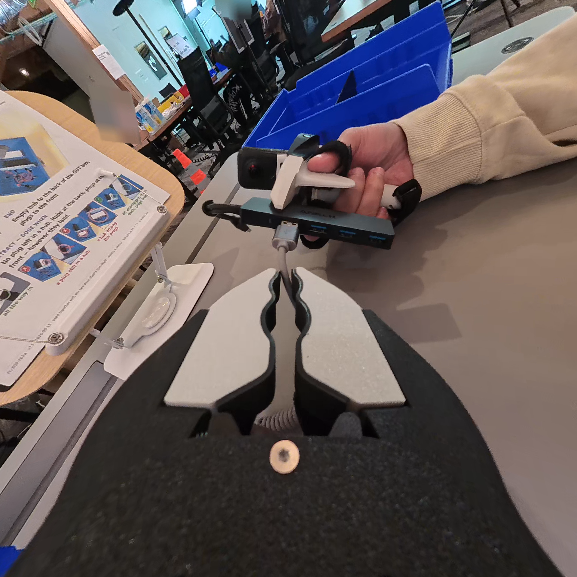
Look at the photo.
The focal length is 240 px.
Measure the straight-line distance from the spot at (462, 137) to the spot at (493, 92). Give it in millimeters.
39 millimeters
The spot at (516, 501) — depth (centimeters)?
13.4 centimeters
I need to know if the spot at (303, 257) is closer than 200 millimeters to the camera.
no
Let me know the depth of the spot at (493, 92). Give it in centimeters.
21.5 centimeters
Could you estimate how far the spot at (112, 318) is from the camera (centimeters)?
52.6 centimeters
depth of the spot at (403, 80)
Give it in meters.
0.266 meters
